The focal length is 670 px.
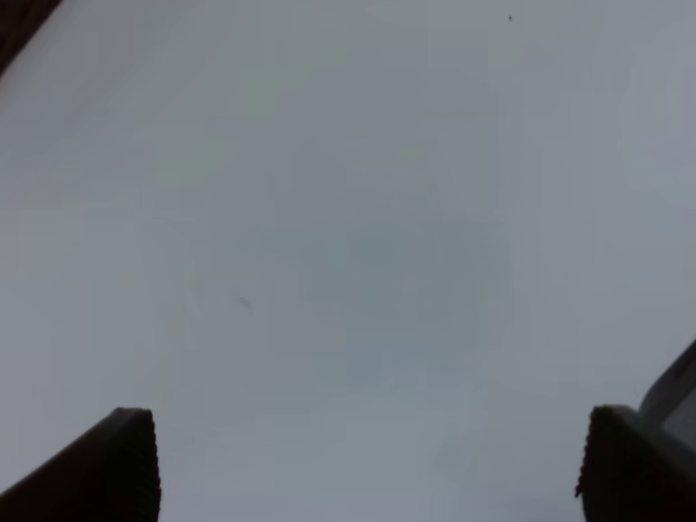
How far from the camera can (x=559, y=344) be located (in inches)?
14.30

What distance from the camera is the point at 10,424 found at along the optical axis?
402 mm

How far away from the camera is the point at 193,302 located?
1.260 feet

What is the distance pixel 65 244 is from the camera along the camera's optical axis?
390 millimetres

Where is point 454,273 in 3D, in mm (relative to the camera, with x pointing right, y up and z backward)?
(58, -7, -366)

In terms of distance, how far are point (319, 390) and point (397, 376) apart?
0.148 feet

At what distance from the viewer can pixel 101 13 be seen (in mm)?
377

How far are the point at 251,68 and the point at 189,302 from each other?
0.135 meters

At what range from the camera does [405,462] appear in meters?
0.377

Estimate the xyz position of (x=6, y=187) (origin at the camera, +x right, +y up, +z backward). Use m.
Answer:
(-0.197, 0.042, -0.392)

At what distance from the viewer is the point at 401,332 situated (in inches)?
14.63

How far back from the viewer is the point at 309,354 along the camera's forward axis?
0.378 metres

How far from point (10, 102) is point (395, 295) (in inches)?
9.67

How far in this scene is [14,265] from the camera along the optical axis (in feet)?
1.295

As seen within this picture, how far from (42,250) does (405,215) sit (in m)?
0.210

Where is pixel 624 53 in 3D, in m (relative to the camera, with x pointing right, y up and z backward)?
(0.142, 0.106, -0.348)

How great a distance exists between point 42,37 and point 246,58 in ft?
0.388

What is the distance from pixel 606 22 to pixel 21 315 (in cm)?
36.1
